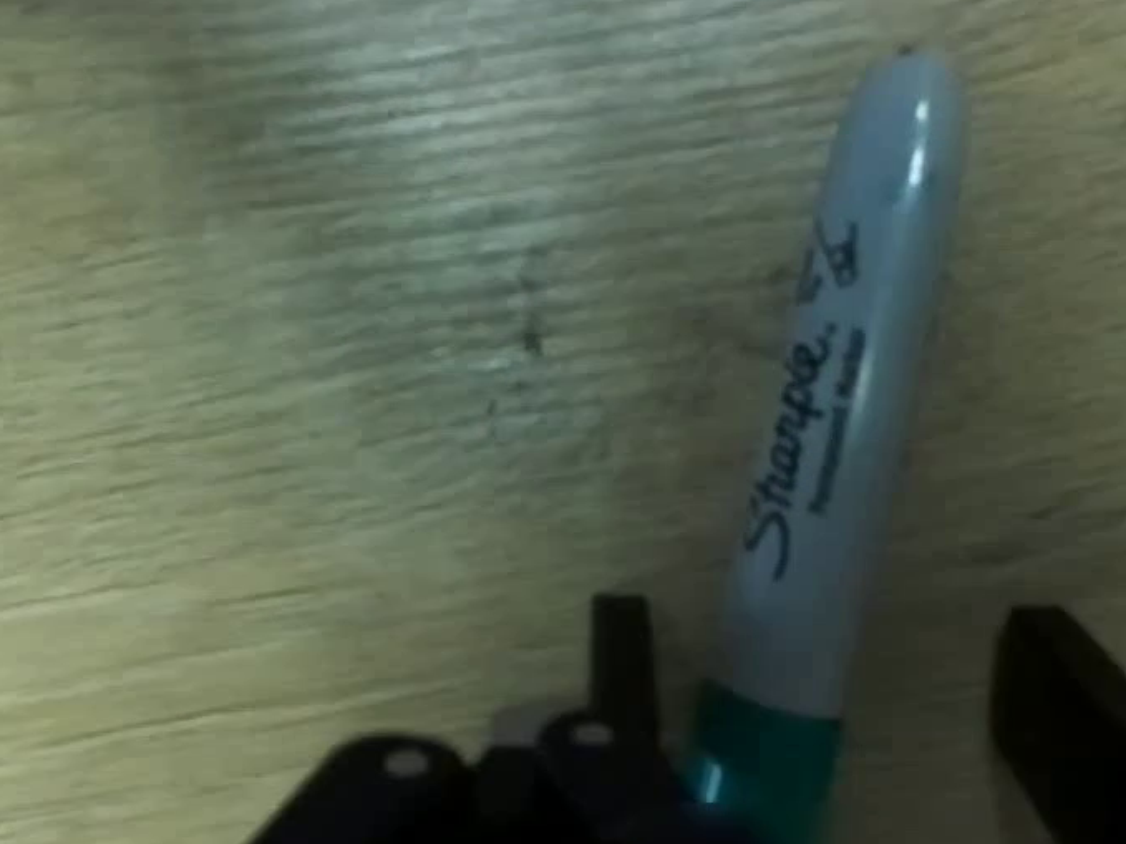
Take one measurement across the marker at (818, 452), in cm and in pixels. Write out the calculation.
Actual size ≈ 1.9 cm
Edge pixels: (761, 440), (897, 470)
Size in pixels = √((897 − 761)² + (470 − 440)²) = 139 px
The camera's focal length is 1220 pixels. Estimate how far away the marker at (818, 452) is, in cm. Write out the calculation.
Distance from the camera = focal length × actual size ÷ size in pixels = 1220 × 1.9 ÷ 139 = 16.7 cm
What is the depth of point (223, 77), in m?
0.179
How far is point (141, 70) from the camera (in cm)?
17.9
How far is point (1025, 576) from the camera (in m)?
0.180
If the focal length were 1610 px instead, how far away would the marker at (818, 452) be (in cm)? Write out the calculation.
Distance from the camera = focal length × actual size ÷ size in pixels = 1610 × 1.9 ÷ 139 = 22.0 cm
